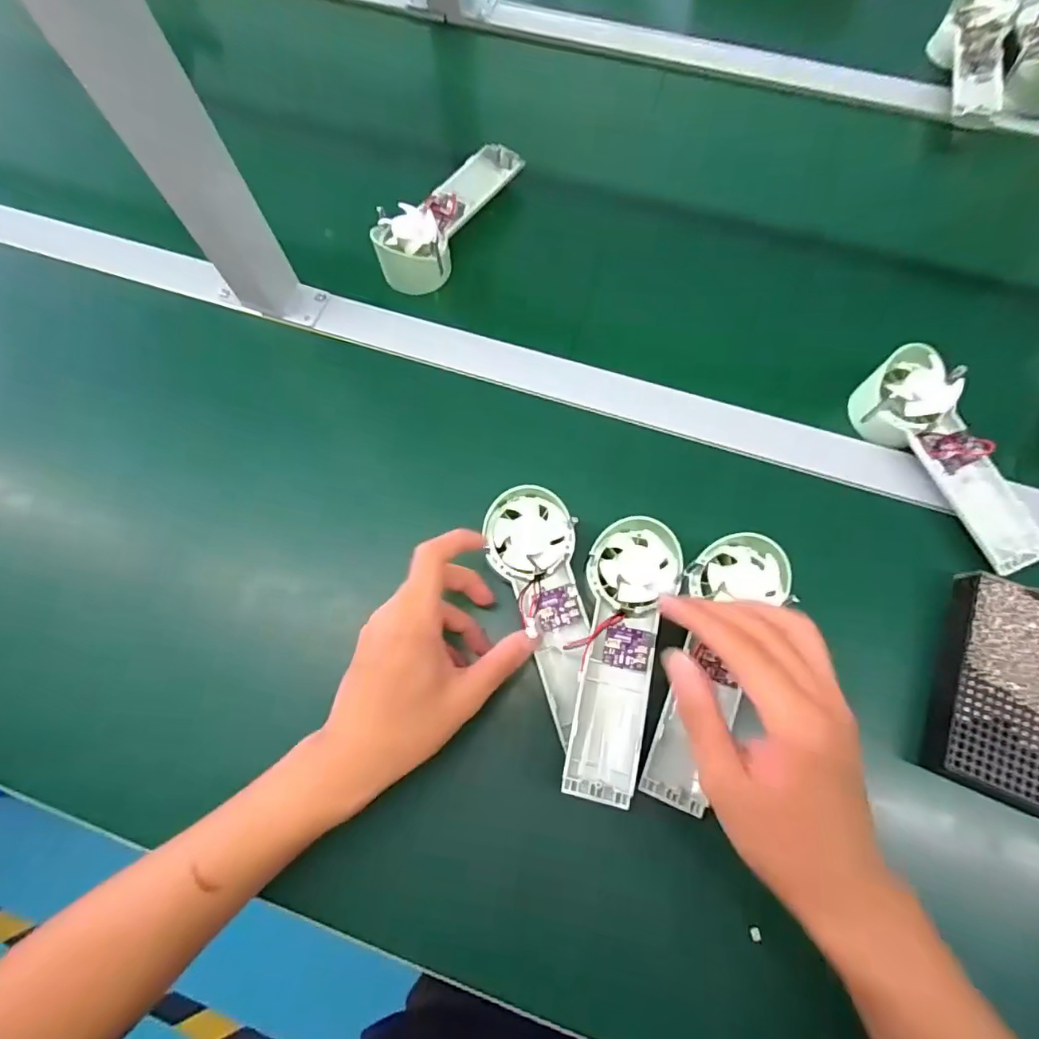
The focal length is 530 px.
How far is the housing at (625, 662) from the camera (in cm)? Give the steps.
Endpoints: (645, 517), (582, 799)
Real size ≈ 19.0 cm
Size in the image = √((645 − 582)² + (799 − 517)²) = 289 px
Depth = focal length × real size / size in the image = 530 × 19.0 / 289 = 34.8 cm
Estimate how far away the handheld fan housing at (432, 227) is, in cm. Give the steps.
Endpoints: (499, 143), (399, 292)
Real size ≈ 16.5 cm
Size in the image = √((499 − 399)² + (292 − 143)²) = 179 px
Depth = focal length × real size / size in the image = 530 × 16.5 / 179 = 48.9 cm
